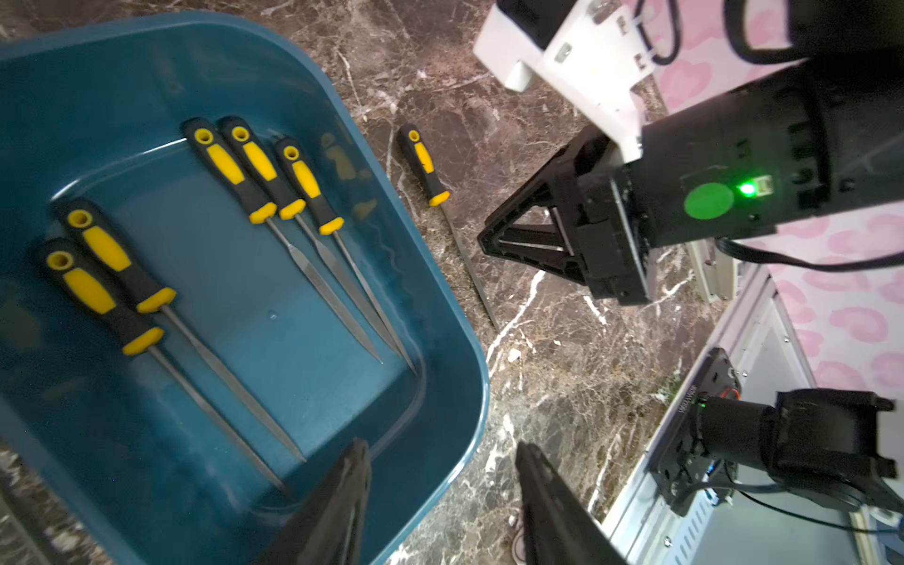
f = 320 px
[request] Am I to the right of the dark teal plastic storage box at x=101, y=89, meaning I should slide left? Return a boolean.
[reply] True
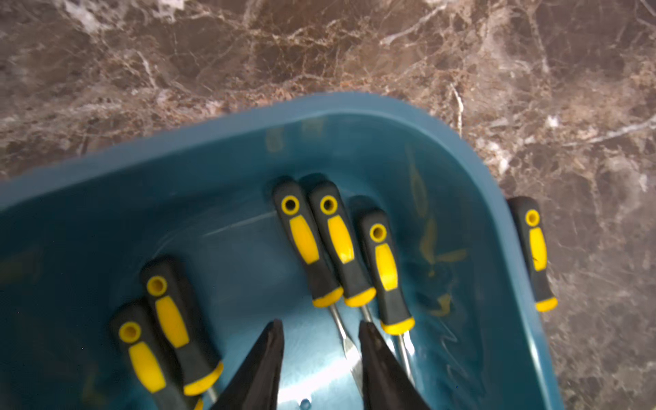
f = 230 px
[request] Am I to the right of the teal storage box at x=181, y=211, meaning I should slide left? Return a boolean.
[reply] True
